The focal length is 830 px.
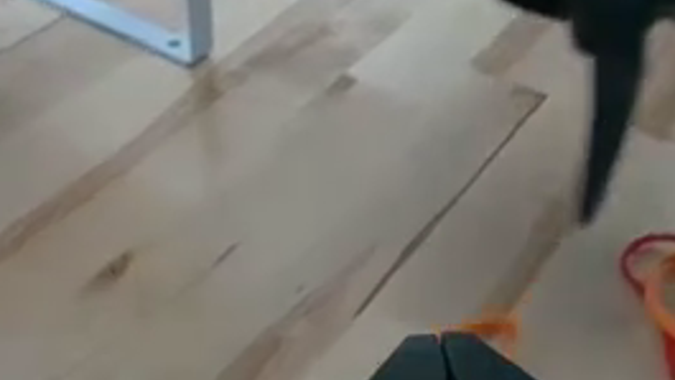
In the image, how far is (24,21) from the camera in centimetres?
42.9

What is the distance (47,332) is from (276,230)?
91 mm

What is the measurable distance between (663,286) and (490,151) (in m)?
0.095

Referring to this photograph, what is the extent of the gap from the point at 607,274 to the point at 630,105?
6.6cm

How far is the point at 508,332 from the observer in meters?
0.287

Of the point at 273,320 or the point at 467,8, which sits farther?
the point at 467,8

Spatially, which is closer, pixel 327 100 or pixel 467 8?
pixel 327 100

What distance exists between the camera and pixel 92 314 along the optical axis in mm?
288

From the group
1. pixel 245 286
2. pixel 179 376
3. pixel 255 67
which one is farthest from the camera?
pixel 255 67

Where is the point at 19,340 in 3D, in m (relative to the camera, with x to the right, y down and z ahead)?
(-0.107, 0.051, 0.279)

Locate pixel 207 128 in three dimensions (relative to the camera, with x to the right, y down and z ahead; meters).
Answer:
(-0.057, -0.027, 0.368)

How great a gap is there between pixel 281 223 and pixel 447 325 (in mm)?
78

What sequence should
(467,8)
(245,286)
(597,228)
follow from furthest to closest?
(467,8), (597,228), (245,286)

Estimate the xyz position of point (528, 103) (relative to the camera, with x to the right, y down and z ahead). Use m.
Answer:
(0.091, -0.041, 0.391)

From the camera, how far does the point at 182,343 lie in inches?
11.04

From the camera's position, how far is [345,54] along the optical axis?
415 mm

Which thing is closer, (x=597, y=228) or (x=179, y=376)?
(x=179, y=376)

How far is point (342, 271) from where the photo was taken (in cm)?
30.7

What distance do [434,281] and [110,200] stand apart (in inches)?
5.21

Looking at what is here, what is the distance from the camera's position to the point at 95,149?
0.355 meters

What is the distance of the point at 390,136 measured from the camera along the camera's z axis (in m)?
0.369

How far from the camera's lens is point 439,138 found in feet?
1.208

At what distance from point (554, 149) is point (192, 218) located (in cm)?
16.1
